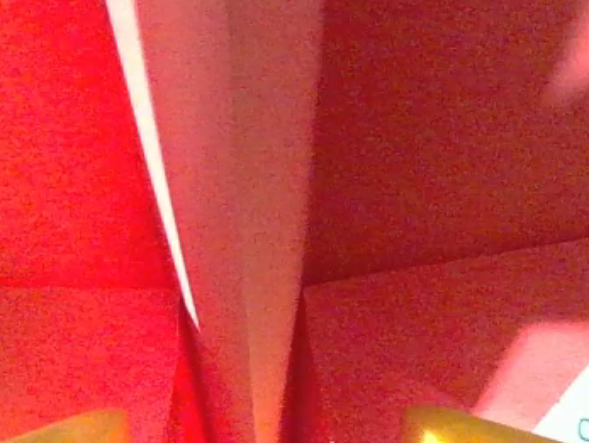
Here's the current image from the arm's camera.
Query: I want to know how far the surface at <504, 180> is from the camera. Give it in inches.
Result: It's about 3.6 in away.
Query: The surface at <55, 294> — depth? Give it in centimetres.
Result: Estimated at 9.0 cm.
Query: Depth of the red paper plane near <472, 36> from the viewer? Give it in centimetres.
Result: Estimated at 8.9 cm.
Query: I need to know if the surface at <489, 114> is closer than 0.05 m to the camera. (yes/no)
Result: no
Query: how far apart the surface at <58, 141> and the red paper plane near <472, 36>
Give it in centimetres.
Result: I'd say 5.8 cm.
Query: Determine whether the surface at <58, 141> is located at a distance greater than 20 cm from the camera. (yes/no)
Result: no
